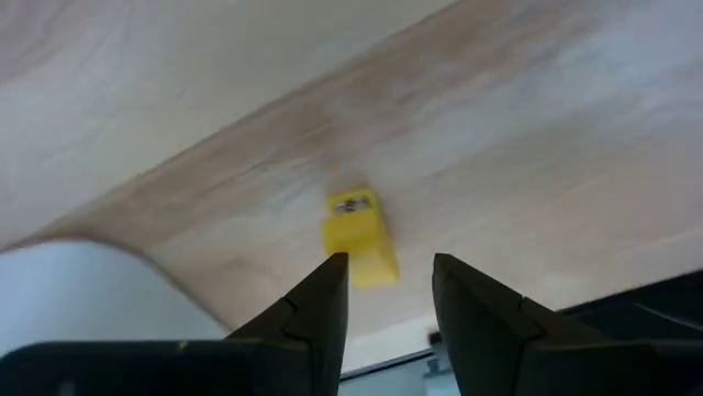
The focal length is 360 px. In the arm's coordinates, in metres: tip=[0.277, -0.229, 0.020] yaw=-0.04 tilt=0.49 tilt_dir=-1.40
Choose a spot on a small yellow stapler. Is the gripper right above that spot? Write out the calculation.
Small yellow stapler: at (359, 234)
Going straight down, the gripper lands at: (383, 246)
Error right in the image ≈ -0.007 m
Error up in the image ≈ 0.004 m
Image right, in the arm's axes = (cos(yaw), sin(yaw)) = (cos(-0.04), sin(-0.04)) = (0.999, -0.040)
Image up, in the arm's axes = (-sin(yaw), cos(yaw)) = (0.040, 0.999)
Move = error right * image right + error up * image up = -0.007 * (0.999, -0.040) + 0.004 * (0.040, 0.999) = (-0.007, 0.004) m
Goal = tip + move = (0.277, -0.229) + (-0.007, 0.004) = (0.270, -0.225) m
Length of the move = sqrt((-0.007)^2 + 0.004^2) = 0.008 m
Lined up (within 0.02 m)? 0.008 < 0.02, so yes
